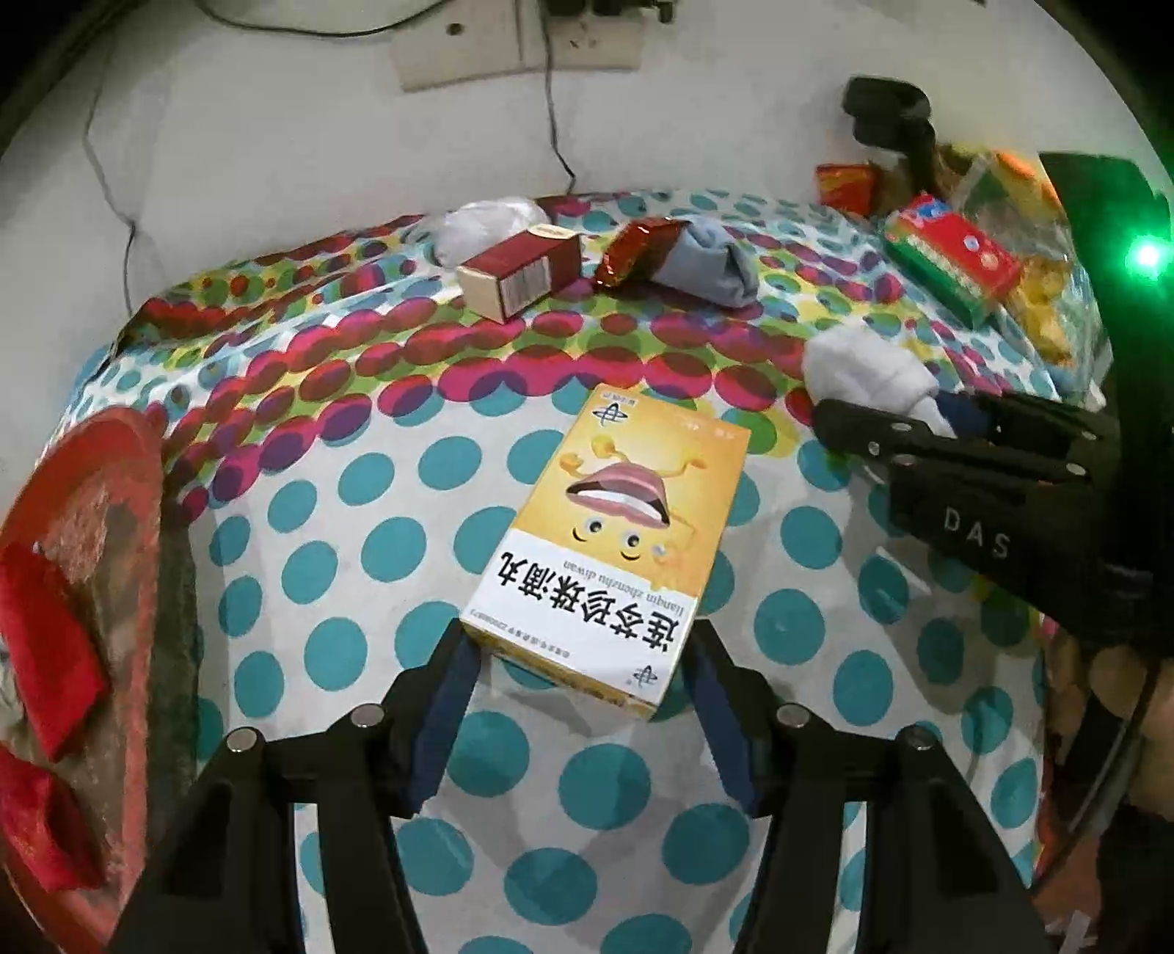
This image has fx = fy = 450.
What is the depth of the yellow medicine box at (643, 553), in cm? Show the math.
Physical span ≈ 5.0 cm
Endpoints: (525, 505), (708, 579)
Span in the image = √((708 - 525)² + (579 - 505)²) = 197 px
Distance from the camera = focal length · physical span / span in the image = 450 · 5.0 / 197 = 11.4 cm
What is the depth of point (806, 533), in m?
0.141
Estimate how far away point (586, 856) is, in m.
0.092
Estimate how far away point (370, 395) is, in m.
0.183
